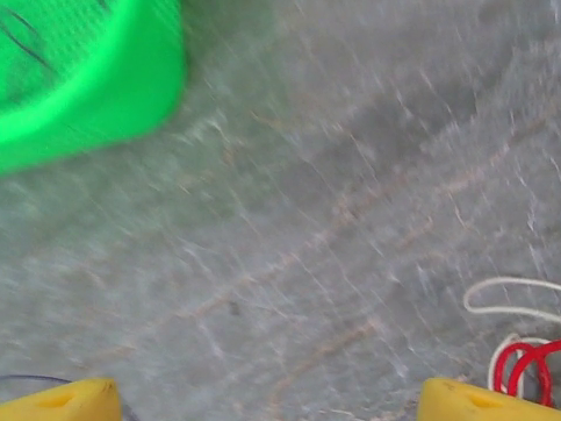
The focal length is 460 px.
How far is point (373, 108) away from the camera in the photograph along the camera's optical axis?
23.0 cm

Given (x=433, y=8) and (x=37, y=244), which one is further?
(x=37, y=244)

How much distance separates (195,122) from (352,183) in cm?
9.7

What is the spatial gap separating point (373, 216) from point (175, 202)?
0.109 meters

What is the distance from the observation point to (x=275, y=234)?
0.233 m

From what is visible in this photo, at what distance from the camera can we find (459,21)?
0.738ft

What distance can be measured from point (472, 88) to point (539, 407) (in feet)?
0.570

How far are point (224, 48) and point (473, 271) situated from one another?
0.178m

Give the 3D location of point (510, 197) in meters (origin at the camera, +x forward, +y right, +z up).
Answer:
(0.204, 0.102, 0.006)

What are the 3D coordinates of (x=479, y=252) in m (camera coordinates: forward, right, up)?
(0.203, 0.088, -0.019)

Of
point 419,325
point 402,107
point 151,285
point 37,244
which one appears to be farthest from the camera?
point 37,244

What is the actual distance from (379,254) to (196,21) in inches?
6.79

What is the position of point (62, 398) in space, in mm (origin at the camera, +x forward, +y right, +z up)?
(78, -39, -33)

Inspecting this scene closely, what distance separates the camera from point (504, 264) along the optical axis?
199 millimetres

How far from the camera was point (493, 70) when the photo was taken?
21.6 centimetres

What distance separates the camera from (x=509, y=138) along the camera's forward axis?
20.8 centimetres

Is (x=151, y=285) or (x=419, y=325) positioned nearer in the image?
(x=419, y=325)

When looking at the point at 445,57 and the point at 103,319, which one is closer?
the point at 445,57

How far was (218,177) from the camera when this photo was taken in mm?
248

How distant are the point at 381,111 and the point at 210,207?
4.00 inches

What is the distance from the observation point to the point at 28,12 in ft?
1.003

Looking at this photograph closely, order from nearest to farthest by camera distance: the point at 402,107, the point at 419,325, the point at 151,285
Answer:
1. the point at 419,325
2. the point at 402,107
3. the point at 151,285

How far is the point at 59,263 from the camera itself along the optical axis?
0.270m
